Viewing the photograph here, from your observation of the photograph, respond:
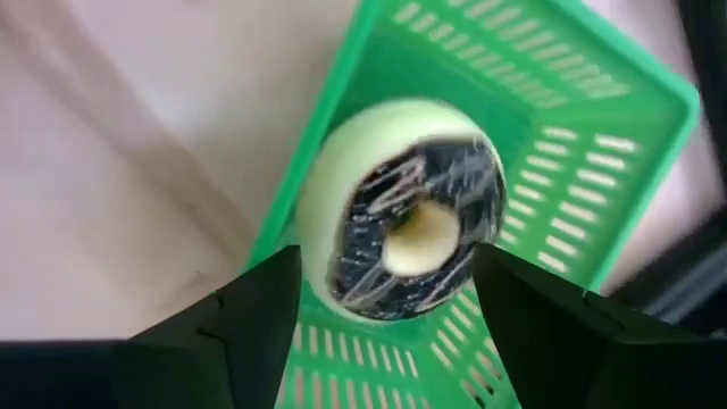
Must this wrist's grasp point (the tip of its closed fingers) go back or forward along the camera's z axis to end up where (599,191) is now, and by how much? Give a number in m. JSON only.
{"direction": "forward", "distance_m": 0.023}

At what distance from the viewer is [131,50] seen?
12.6 cm

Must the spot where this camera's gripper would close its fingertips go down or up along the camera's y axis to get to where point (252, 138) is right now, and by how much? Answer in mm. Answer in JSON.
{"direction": "up", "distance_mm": 43}

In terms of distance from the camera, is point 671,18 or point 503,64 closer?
point 503,64

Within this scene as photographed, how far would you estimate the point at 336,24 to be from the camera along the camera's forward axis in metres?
0.139

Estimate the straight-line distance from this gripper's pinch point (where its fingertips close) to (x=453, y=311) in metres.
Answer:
0.079

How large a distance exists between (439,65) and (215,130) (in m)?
0.092

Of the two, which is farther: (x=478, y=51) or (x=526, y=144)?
(x=526, y=144)

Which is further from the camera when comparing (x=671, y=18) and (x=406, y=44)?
(x=671, y=18)

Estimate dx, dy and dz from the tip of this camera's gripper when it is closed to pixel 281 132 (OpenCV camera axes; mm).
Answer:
(-42, -45, 35)

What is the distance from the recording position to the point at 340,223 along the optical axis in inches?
4.25

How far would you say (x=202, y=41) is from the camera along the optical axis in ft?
0.428

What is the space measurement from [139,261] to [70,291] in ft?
0.089

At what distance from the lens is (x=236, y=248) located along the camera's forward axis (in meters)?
0.152

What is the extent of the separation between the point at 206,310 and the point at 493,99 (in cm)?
14.2

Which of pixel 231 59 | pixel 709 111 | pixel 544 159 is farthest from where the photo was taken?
pixel 709 111

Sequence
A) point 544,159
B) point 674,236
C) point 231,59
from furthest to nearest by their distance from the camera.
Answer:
1. point 674,236
2. point 544,159
3. point 231,59

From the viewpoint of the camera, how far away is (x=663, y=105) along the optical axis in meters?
0.114

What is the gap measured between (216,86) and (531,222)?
5.34 inches

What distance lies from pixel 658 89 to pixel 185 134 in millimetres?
157

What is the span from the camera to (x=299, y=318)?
164 mm

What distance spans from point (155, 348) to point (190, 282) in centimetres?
12.0

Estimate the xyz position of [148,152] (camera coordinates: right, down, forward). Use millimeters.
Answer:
(-78, -18, 135)

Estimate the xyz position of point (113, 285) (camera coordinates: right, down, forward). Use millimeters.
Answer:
(-97, 33, 144)

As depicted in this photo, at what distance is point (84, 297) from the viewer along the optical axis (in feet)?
0.468

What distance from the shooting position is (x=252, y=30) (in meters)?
0.133

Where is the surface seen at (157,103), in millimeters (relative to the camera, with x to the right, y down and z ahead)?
(-73, -35, 132)
